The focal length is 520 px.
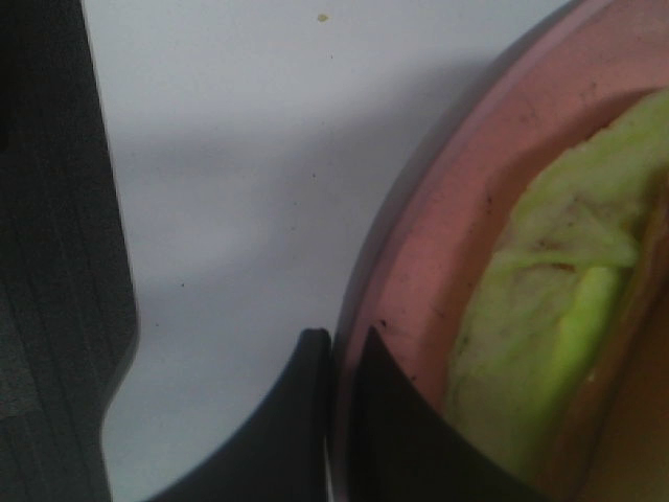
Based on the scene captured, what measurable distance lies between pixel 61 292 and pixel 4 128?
307 millimetres

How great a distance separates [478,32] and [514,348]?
0.551 ft

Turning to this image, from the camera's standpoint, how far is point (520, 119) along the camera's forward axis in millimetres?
116

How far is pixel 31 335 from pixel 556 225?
107.4cm

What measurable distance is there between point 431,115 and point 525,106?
0.135m

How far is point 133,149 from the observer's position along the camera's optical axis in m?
0.208

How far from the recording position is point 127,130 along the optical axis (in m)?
0.205

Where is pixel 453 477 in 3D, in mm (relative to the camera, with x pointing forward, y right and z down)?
(64, 14, 30)

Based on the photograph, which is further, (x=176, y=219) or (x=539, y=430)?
(x=176, y=219)

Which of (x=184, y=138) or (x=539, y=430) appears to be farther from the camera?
(x=184, y=138)

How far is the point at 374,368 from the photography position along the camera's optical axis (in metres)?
0.096

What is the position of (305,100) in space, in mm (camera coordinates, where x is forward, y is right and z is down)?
(224, -12, -56)

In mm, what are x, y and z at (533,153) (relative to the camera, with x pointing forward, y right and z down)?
(120, 46, -18)

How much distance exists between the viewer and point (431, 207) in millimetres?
116

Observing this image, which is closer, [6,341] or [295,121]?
[295,121]

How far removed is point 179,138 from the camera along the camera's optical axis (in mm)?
213

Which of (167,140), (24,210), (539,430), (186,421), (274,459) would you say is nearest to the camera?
(274,459)

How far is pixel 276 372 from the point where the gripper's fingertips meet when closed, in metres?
0.155

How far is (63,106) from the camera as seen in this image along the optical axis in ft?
2.829

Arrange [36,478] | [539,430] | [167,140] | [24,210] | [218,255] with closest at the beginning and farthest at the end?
[539,430], [167,140], [218,255], [24,210], [36,478]

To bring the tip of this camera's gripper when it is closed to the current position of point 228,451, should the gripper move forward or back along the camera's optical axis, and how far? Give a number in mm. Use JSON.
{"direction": "back", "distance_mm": 50}

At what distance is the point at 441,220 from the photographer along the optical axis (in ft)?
0.386

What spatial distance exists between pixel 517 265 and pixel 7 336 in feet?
3.533

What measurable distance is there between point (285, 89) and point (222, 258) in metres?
0.080

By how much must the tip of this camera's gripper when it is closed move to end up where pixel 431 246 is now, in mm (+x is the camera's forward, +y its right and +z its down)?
(-2, 22, -28)

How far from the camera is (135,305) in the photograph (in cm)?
23.1

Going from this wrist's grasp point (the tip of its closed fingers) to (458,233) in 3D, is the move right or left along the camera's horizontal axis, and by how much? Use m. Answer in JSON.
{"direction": "right", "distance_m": 0.028}
